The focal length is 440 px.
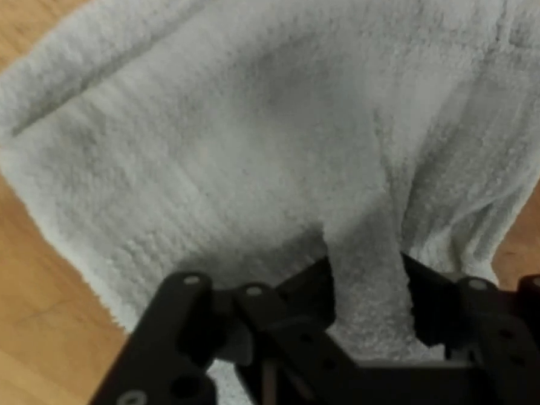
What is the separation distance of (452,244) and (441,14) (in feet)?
0.277

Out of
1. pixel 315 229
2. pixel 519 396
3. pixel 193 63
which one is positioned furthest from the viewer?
pixel 315 229

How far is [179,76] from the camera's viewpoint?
0.139m

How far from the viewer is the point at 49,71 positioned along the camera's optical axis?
5.27 inches

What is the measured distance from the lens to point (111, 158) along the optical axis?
14.2 centimetres

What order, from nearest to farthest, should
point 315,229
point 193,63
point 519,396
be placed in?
point 519,396 → point 193,63 → point 315,229

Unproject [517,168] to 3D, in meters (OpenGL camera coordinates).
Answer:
(0.089, 0.012, -0.159)

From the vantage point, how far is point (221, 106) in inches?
5.70

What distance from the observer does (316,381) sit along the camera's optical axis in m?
0.082

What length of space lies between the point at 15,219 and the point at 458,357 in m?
0.140

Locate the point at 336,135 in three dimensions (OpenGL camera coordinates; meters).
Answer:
(0.023, 0.023, -0.150)

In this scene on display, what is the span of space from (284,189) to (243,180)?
1.5 cm

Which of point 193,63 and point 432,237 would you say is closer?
point 193,63

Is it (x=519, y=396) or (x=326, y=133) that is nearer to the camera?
(x=519, y=396)

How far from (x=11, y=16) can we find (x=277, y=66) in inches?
3.12

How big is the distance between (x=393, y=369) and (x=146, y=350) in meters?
0.052

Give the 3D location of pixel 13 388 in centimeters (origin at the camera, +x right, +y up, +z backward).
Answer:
(-9.7, -7.1, -17.0)

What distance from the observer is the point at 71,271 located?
159 millimetres

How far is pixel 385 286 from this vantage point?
0.440 ft

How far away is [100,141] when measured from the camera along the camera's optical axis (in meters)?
0.140

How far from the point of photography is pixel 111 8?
132 millimetres

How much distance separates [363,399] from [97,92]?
0.115m

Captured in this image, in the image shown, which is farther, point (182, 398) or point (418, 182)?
point (418, 182)
